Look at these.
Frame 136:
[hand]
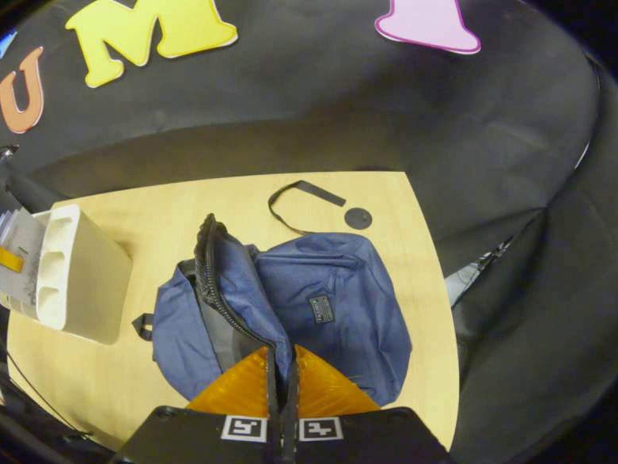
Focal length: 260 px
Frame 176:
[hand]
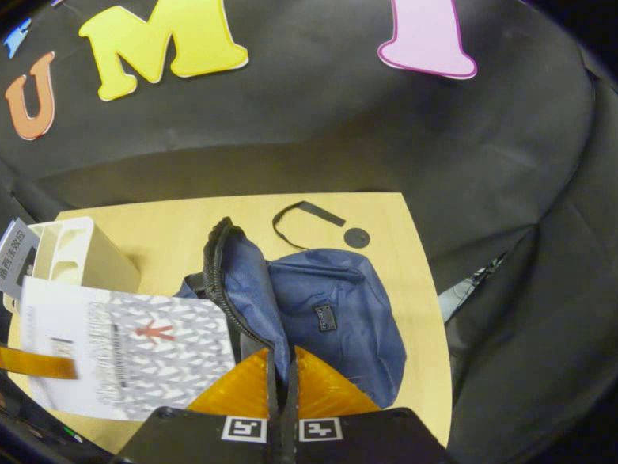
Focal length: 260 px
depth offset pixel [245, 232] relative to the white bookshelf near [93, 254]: 24 cm
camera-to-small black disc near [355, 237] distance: 53 cm
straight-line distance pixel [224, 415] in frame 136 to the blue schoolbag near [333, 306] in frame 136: 30 cm
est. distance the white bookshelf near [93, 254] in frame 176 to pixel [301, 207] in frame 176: 45 cm
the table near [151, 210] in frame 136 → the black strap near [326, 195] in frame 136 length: 41 cm
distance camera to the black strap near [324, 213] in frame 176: 57 cm
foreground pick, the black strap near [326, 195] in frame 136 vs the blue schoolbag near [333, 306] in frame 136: the blue schoolbag
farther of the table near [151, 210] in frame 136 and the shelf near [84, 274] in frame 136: the table
